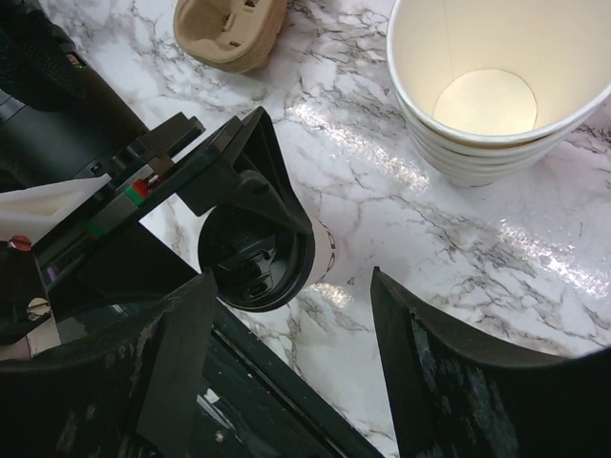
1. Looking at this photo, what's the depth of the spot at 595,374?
3.8 centimeters
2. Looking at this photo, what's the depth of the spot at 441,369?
7.2 centimeters
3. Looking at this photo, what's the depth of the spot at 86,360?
6.6 centimeters
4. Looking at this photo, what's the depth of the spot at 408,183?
34.3 centimeters
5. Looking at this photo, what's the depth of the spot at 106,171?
13.9 centimeters
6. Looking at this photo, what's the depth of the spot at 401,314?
10.1 centimeters
